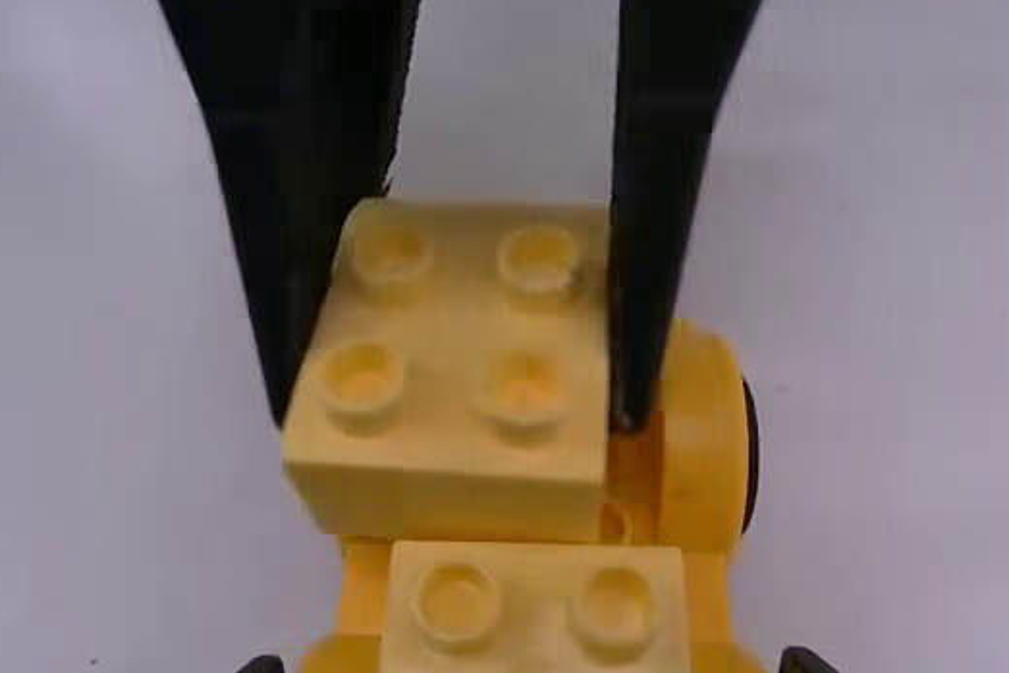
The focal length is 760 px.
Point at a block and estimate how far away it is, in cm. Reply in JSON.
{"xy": [446, 419], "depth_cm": 7.8}
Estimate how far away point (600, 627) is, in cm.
7.8
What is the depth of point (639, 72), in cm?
6.6
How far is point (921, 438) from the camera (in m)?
0.133
